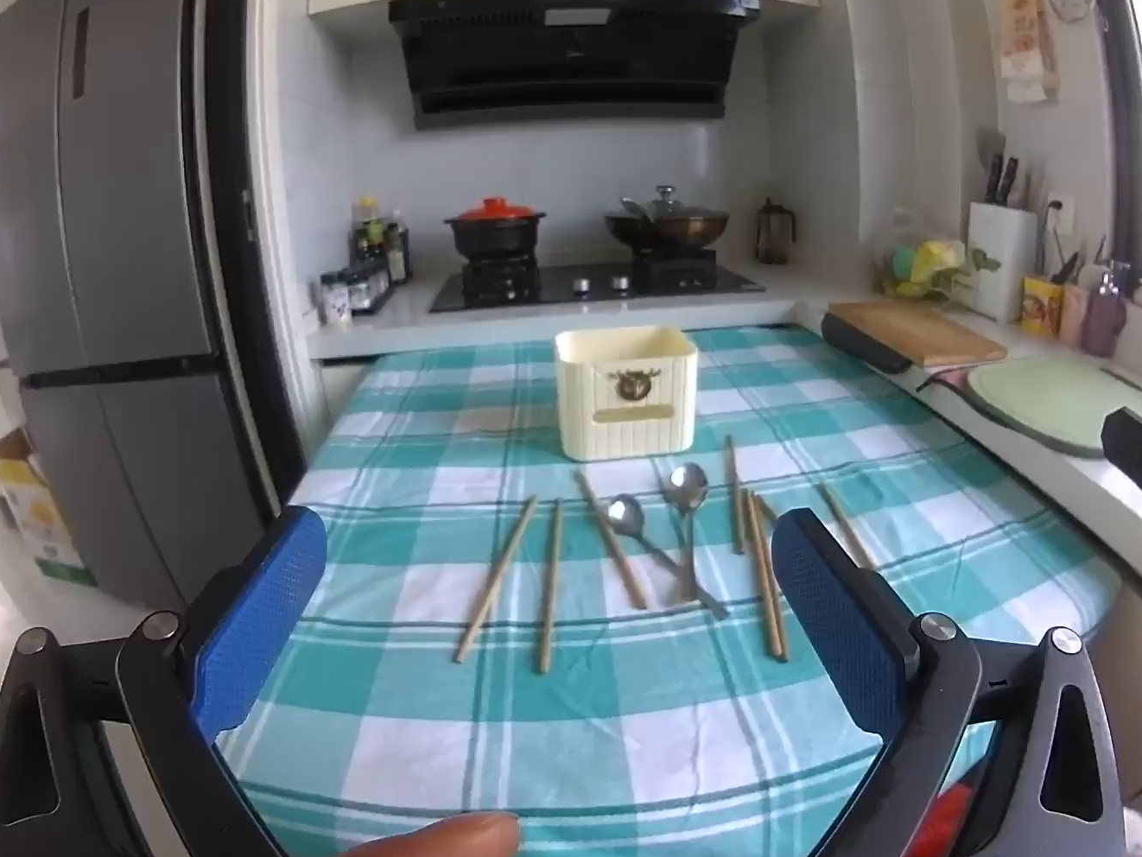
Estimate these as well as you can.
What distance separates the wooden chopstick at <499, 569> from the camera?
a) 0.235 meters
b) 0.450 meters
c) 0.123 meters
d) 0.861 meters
b
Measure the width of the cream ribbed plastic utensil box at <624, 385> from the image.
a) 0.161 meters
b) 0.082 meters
a
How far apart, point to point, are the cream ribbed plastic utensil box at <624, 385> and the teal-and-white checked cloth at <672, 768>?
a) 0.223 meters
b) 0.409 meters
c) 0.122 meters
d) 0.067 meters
b
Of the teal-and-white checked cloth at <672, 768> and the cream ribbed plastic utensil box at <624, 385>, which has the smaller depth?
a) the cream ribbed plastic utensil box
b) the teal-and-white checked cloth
b
